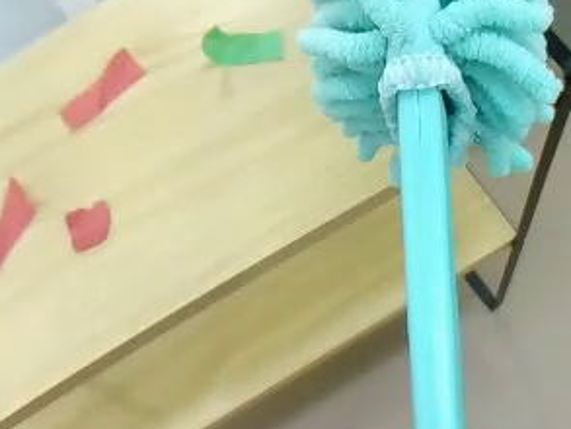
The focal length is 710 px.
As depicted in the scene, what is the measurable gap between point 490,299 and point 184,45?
1.293ft

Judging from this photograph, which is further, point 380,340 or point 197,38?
point 380,340

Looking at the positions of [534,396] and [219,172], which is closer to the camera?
[219,172]

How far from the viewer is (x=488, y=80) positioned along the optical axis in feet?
0.468

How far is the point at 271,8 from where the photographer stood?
1.242 ft

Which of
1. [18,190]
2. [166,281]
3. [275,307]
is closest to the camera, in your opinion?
[166,281]

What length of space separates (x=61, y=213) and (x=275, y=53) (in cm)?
13.5

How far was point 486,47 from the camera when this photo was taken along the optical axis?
13.7 cm

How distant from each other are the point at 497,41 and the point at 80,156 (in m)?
0.263

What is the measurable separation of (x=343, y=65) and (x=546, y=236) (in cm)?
56.2

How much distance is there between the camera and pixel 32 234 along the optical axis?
339 millimetres

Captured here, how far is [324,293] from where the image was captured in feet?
1.616

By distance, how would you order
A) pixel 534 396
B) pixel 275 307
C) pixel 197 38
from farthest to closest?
1. pixel 534 396
2. pixel 275 307
3. pixel 197 38

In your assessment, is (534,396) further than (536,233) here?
No

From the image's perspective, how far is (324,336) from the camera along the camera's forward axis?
1.571 ft

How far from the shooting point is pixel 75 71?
1.253 feet

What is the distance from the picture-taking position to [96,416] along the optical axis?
48.1 cm

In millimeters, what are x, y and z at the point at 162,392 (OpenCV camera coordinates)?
(-88, 122, 480)

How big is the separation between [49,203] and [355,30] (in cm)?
24.1

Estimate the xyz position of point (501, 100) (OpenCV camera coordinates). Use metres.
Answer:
(0.045, -0.025, 0.144)

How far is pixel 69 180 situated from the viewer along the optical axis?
1.146 ft

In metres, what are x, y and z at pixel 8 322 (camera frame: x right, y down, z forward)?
(-0.134, 0.048, 0.320)

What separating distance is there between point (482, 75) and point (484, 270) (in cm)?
53.5
